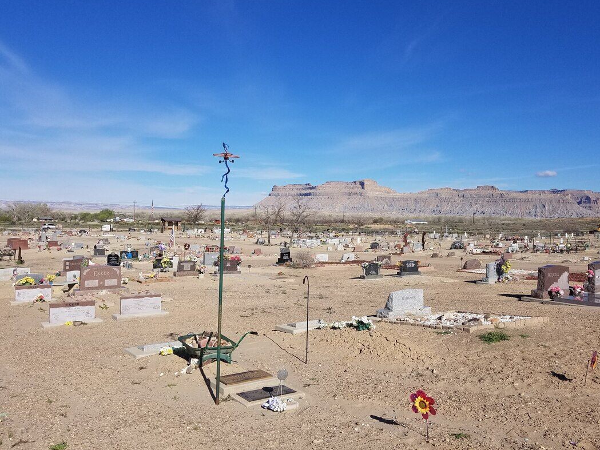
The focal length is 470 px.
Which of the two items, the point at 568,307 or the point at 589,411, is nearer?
the point at 589,411

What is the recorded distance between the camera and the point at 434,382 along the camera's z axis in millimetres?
9181

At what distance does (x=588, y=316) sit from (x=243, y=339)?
10.9 meters

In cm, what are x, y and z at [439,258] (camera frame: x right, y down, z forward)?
(1164, 278, 3857)

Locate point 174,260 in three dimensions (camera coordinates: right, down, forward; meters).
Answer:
(-7.93, 2.26, 29.97)

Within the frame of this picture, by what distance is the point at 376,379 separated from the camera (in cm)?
940

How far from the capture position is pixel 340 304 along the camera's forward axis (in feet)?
59.9

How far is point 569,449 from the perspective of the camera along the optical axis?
6303 millimetres

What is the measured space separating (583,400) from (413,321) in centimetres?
610

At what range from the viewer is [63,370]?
33.3 ft

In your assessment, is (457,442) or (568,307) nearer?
(457,442)

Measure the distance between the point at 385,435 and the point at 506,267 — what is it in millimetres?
20002

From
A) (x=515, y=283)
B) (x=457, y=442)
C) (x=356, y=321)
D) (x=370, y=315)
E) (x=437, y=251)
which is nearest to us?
(x=457, y=442)

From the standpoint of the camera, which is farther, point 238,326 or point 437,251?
point 437,251

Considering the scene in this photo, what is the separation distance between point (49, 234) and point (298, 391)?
50.3m

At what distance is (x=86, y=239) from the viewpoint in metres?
54.1

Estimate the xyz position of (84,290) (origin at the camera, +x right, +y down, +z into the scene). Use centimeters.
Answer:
(-895, 274, 1976)

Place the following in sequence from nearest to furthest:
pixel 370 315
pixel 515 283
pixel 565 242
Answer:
pixel 370 315
pixel 515 283
pixel 565 242

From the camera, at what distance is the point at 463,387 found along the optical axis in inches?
346

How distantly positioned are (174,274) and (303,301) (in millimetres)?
10121

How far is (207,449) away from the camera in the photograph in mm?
6544

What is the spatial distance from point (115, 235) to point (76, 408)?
2238 inches

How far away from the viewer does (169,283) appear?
23.6m
